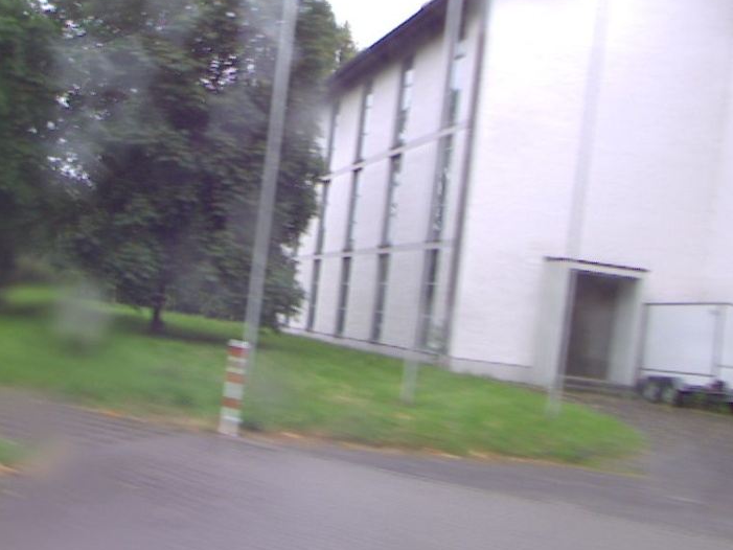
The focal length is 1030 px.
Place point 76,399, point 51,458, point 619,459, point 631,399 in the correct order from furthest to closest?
point 631,399 → point 619,459 → point 76,399 → point 51,458

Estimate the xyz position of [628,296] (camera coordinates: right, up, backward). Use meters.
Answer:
(6.26, -0.53, -26.52)

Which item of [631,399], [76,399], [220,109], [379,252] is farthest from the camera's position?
[379,252]

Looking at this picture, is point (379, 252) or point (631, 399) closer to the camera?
point (631, 399)

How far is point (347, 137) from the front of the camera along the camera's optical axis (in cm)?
3864

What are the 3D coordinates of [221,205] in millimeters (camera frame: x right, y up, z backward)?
(-3186, 1453, -22396)

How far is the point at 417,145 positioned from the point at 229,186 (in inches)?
385

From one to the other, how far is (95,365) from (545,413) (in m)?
7.15

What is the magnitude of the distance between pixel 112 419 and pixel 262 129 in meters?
13.5

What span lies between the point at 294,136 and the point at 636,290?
358 inches

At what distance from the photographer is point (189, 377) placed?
13437 millimetres

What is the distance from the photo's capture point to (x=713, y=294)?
2719 centimetres

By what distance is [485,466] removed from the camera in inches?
445

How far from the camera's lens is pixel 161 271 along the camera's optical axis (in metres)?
23.1

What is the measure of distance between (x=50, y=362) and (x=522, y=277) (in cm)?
1521

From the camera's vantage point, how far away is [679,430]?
1942cm

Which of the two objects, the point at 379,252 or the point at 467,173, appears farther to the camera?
the point at 379,252

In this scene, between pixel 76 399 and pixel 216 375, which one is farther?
pixel 216 375

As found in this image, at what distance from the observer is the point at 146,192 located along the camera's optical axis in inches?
922

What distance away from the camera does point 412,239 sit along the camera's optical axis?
3049 cm

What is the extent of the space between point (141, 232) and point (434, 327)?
292 inches

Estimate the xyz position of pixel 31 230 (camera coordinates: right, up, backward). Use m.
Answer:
(-7.97, 1.05, -23.78)

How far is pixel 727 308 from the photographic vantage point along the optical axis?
23726mm
